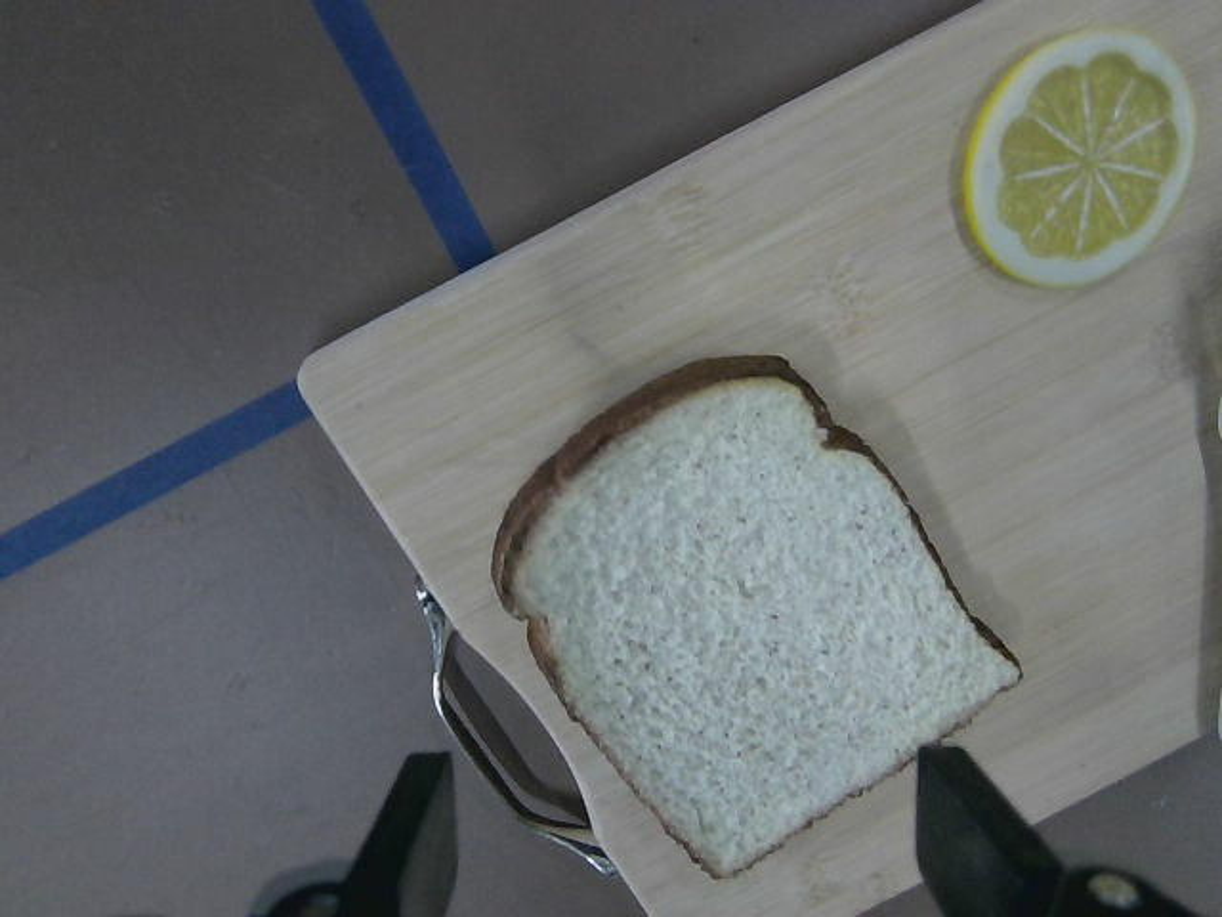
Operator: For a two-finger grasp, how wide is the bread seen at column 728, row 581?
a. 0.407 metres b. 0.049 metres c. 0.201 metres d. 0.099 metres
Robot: d
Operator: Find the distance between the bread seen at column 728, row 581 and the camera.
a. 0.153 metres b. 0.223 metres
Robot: b
